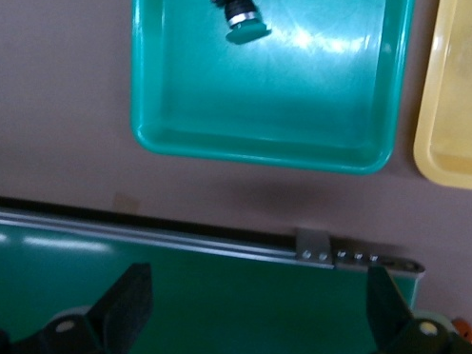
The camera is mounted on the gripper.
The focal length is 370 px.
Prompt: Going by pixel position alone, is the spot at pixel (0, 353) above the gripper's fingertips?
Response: No.

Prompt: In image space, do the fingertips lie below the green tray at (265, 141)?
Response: Yes.

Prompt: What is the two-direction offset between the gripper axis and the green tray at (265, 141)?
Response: Left 0.8cm, up 3.6cm.

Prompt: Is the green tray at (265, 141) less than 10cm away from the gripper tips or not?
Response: No.

